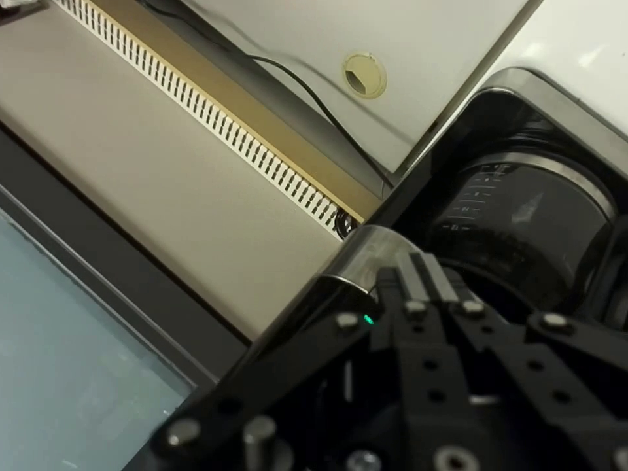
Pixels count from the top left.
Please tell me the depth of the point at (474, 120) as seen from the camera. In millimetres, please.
Estimated at 419 millimetres.
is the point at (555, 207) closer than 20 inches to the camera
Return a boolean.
True
